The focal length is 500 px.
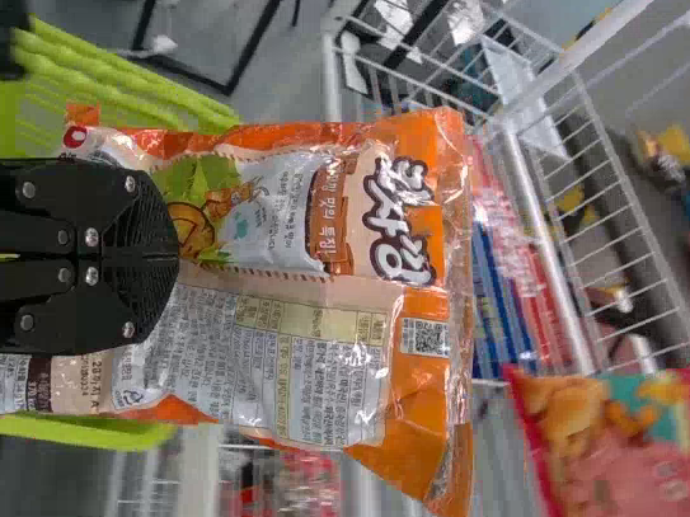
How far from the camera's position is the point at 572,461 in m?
0.330

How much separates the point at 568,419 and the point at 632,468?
0.152ft

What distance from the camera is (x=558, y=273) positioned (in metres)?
0.500

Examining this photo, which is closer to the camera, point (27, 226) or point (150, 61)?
point (27, 226)

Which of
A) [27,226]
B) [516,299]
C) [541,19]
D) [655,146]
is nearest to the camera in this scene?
[27,226]

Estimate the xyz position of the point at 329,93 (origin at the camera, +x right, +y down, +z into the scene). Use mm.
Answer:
(-14, -148, 445)

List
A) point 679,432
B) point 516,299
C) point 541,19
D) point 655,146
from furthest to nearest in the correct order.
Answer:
point 541,19, point 655,146, point 516,299, point 679,432

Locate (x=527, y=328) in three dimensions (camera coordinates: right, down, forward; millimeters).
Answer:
(175, 67, 480)

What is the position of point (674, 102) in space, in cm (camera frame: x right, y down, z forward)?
(101.9, -48.6, 152.9)

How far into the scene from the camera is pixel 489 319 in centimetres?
48.0

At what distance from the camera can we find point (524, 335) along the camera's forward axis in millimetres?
476

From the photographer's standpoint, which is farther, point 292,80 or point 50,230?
point 292,80

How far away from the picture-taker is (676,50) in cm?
151.0

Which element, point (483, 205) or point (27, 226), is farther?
point (483, 205)

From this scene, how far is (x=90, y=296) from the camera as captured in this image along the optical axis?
134 mm

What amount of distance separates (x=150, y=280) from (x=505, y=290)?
398mm

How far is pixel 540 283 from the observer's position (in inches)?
19.72

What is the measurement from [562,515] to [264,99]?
1.704m

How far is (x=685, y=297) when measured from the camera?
1.109 metres

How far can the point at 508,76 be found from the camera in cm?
187.7

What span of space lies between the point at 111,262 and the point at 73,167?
30 mm

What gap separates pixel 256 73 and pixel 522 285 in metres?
1.603

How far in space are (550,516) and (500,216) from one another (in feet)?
0.949
